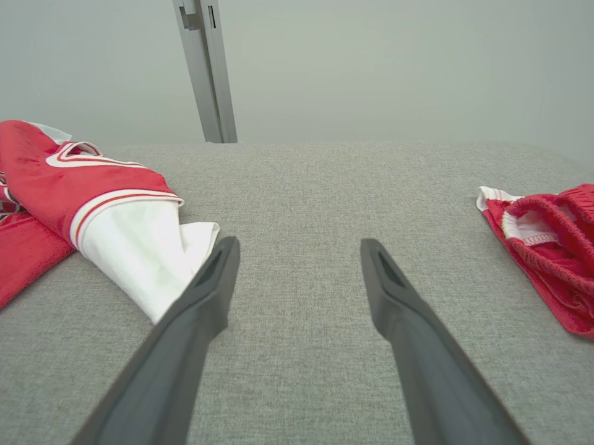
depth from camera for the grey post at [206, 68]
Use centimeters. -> Around 60.3 centimeters
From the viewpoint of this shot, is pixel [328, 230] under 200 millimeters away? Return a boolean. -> False
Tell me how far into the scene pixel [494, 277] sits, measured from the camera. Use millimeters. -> Around 205 millimeters
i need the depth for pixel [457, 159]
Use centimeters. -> Around 34.6 centimeters
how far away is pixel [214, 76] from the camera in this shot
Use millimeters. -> Around 608 millimeters
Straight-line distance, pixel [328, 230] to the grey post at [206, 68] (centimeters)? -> Around 52.4 centimeters
